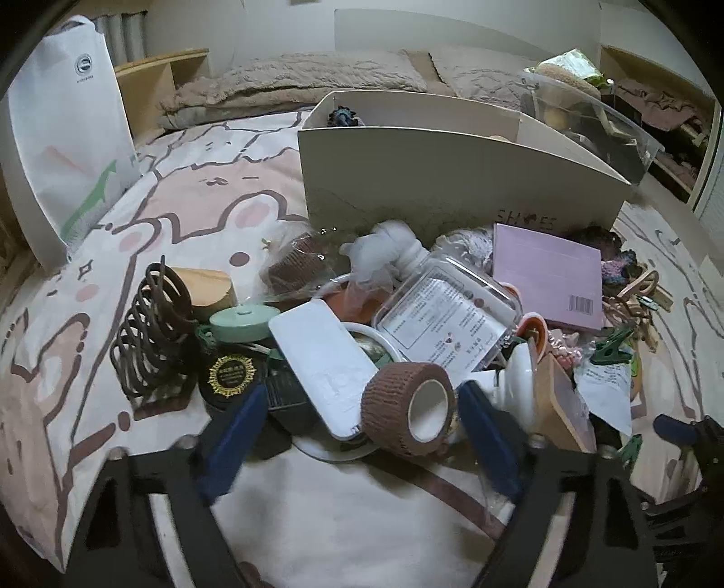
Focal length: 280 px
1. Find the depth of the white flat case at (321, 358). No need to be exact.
144mm
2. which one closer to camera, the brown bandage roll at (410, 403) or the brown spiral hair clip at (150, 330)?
the brown bandage roll
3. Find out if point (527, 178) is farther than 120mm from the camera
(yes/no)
yes
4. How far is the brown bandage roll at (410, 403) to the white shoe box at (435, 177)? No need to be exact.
151mm
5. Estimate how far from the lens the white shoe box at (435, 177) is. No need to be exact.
174mm
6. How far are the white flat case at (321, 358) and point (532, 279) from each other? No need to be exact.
147mm
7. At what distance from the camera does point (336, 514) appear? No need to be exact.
115mm
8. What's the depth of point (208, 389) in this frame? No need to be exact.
145mm
